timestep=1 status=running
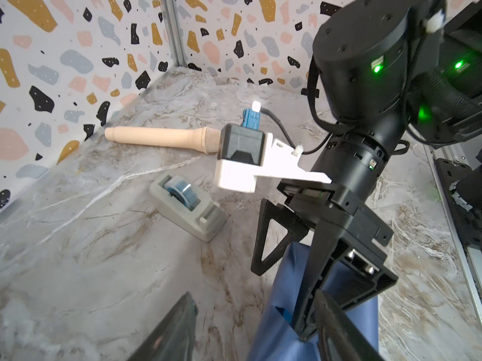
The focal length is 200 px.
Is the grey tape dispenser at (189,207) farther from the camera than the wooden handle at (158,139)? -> nope
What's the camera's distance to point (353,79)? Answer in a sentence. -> Its depth is about 13.3 cm.
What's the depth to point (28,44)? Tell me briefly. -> Roughly 36.6 cm from the viewpoint.
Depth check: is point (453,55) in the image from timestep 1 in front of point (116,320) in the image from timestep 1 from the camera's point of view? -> yep
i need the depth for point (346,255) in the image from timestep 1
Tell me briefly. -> 12.3 cm.
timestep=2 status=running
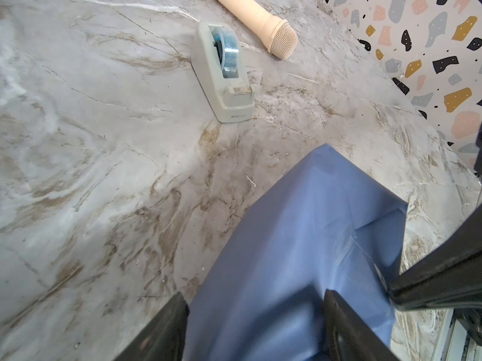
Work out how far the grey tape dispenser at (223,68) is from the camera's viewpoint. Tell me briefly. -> Depth: 26.3 cm.
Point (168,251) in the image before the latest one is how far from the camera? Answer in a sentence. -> The camera is 30.7 cm from point (168,251) in the image before the latest one.
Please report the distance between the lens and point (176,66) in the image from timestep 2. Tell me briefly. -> About 29.5 cm.
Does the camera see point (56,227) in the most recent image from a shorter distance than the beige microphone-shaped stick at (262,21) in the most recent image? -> yep
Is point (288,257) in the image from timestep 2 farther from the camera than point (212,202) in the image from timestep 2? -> nope
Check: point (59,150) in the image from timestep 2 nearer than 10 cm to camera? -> nope
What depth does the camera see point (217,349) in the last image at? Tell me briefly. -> Looks like 7.6 cm.
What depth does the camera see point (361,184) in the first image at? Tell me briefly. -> Somewhere near 16.4 cm.
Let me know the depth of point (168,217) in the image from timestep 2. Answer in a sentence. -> Point (168,217) in the image from timestep 2 sits about 21.2 cm away.
